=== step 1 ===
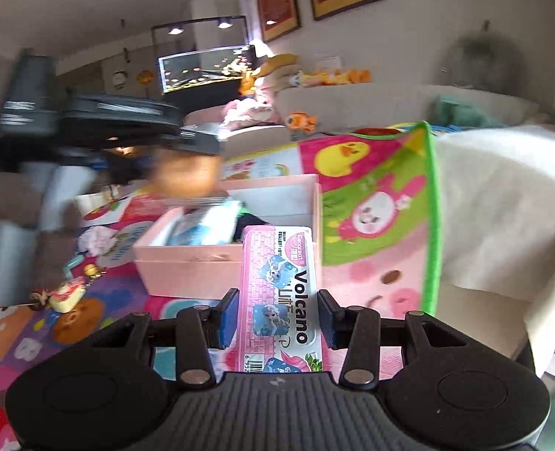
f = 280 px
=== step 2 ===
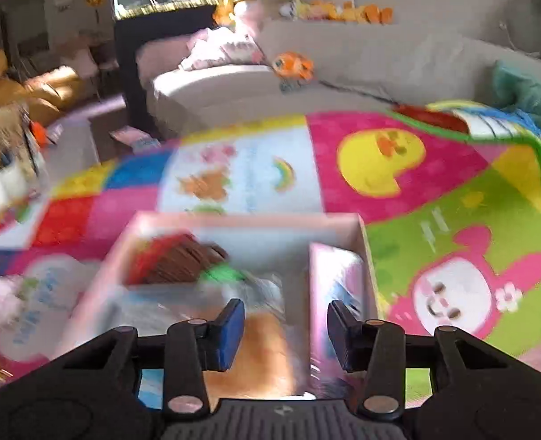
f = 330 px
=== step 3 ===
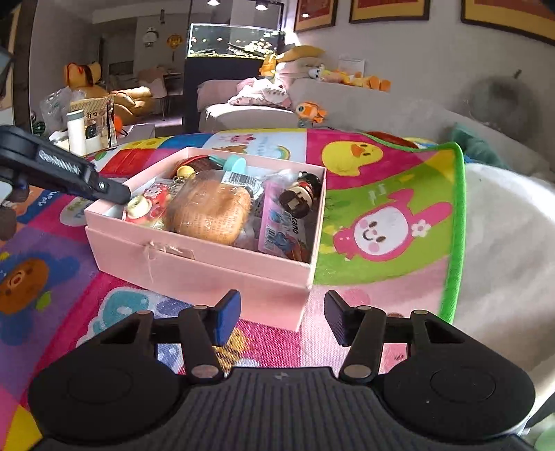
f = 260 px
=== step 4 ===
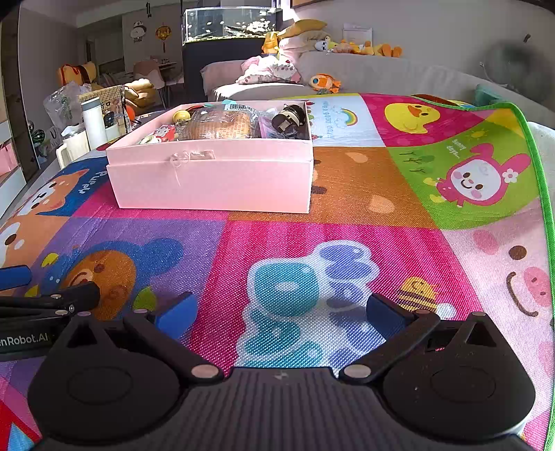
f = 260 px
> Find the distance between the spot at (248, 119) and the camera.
9 inches.
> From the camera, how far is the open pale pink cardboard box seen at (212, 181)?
8 inches.
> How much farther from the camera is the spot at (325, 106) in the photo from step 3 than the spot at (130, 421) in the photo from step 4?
55 inches.
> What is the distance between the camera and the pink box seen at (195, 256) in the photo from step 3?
6 inches.
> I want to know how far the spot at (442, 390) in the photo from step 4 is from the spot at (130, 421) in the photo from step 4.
3 inches.
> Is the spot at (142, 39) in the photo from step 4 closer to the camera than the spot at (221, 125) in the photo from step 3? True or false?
False.
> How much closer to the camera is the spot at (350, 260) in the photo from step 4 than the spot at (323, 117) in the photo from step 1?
52 inches.
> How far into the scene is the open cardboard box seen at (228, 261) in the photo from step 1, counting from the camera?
10 inches.
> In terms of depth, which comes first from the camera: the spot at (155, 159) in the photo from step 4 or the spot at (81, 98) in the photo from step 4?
The spot at (155, 159) in the photo from step 4.
